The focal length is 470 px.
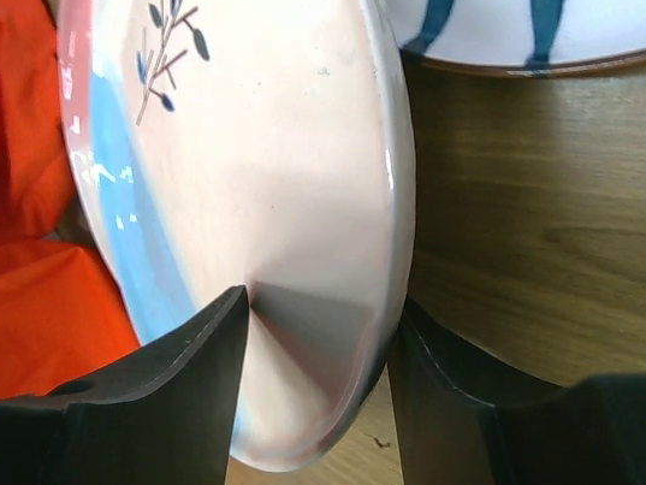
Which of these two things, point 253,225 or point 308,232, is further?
point 253,225

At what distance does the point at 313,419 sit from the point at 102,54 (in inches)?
7.49

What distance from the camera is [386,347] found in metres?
0.11

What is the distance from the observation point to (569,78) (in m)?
0.11

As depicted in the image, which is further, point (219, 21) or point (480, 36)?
point (219, 21)

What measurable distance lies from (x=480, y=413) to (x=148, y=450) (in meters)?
0.05

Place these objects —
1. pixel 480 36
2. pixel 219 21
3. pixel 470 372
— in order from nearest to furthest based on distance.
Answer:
pixel 470 372, pixel 480 36, pixel 219 21

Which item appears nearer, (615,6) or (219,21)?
(615,6)

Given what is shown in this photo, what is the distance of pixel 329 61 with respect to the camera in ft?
0.35

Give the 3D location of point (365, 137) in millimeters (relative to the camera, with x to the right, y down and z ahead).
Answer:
(9, -23, 103)

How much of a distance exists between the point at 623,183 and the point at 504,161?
0.094ft

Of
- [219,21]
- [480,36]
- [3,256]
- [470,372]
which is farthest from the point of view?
[3,256]

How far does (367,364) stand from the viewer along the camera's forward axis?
11.4 cm

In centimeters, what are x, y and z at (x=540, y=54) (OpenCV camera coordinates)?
(4.6, -3.9, 9.7)

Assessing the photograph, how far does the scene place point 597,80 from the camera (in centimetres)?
10.5

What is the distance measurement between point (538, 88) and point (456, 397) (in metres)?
0.09

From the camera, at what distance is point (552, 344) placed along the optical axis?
127 millimetres

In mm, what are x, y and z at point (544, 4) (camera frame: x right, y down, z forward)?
(48, -52, 100)

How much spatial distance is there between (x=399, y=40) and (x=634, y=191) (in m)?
0.07

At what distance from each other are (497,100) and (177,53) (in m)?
0.11

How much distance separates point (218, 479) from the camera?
0.11 metres

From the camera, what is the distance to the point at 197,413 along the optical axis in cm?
9.5

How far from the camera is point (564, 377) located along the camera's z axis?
0.13 metres
